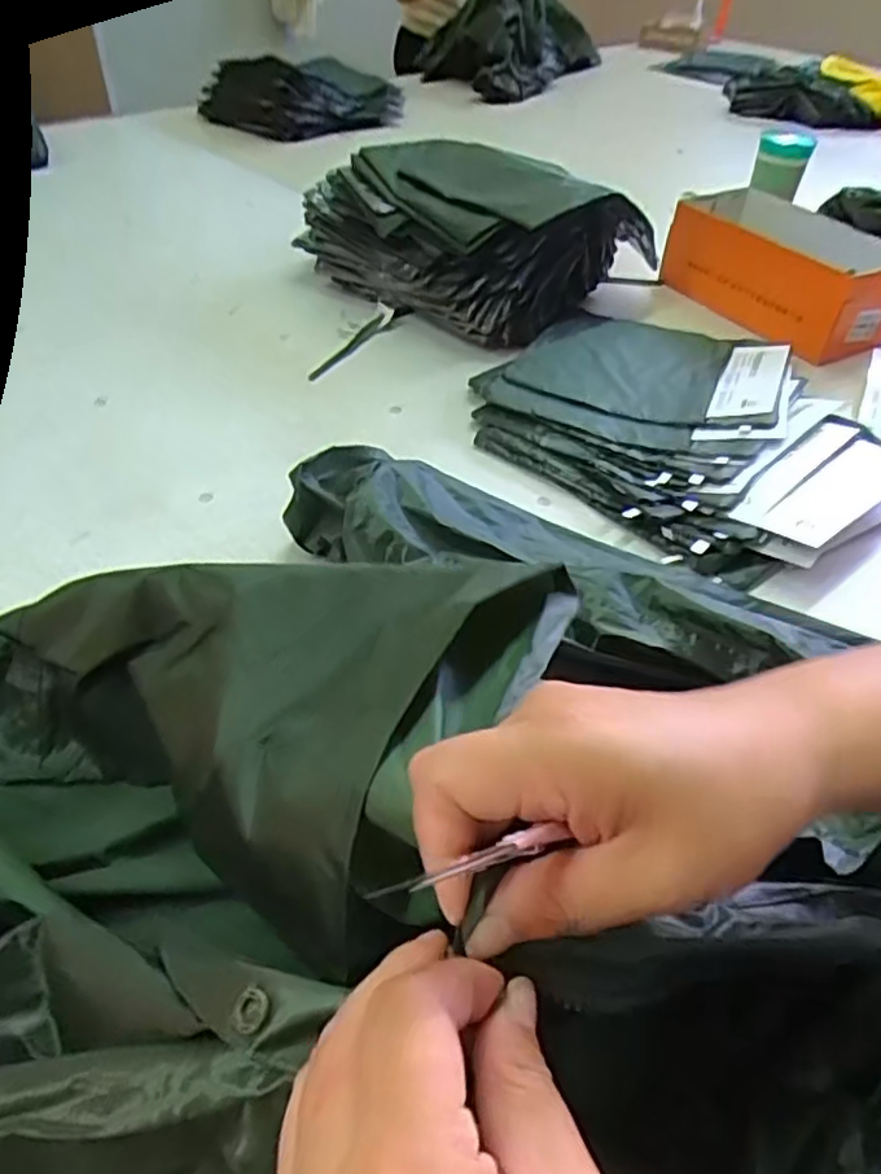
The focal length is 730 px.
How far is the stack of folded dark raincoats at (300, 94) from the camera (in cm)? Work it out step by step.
Endpoints: (200, 95), (403, 105)
Physical size ≈ 39.6 cm
Size in the image = √((403 − 200)² + (105 − 95)²) = 203 px
Depth = focal length × physical size / size in the image = 730 × 39.6 / 203 = 142.4 cm
